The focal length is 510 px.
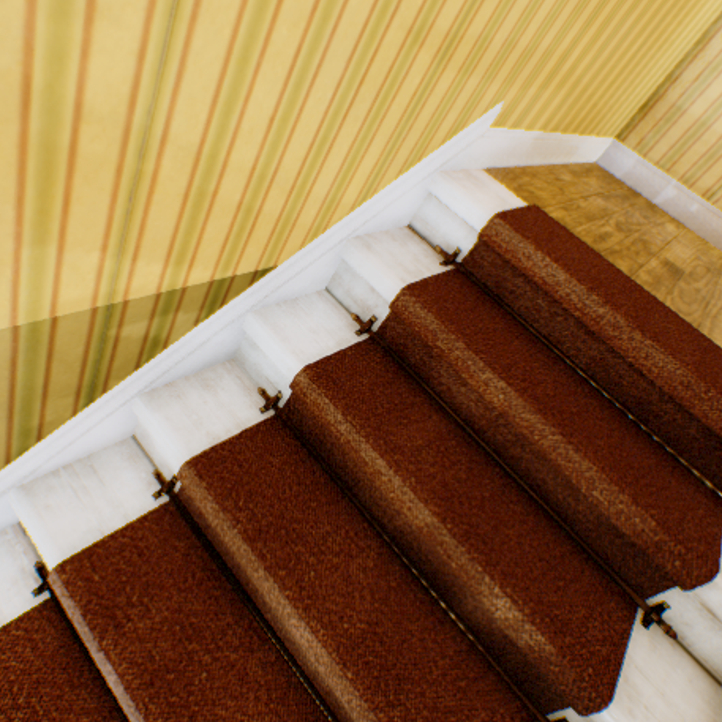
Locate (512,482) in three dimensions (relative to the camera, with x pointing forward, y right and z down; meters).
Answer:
(1.58, 0.44, 0.36)

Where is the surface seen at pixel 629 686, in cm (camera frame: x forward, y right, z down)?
(129, 63, 77)

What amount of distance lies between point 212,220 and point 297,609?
3.10ft

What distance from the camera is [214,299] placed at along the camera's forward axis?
1.34 metres

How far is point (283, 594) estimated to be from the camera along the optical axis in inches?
48.8

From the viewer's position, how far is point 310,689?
52.2 inches

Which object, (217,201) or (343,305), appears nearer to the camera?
(217,201)

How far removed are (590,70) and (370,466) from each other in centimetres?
187

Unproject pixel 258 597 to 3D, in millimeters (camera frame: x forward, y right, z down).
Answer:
(1384, -291, 656)

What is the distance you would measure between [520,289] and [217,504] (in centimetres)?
119

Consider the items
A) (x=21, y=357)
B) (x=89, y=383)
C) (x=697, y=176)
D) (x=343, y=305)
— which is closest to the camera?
(x=21, y=357)

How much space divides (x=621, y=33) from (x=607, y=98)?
0.56m

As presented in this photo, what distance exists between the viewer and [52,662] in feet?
4.16

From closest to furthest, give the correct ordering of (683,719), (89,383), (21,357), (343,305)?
(21,357), (89,383), (683,719), (343,305)

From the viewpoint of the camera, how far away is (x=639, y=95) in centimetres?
303

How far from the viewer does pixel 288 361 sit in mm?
1486

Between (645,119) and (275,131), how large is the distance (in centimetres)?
307

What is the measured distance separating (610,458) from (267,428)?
968 millimetres

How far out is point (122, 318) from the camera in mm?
1117

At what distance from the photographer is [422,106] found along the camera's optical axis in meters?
1.40

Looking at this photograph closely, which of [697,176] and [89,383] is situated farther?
[697,176]

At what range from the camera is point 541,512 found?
5.08 ft
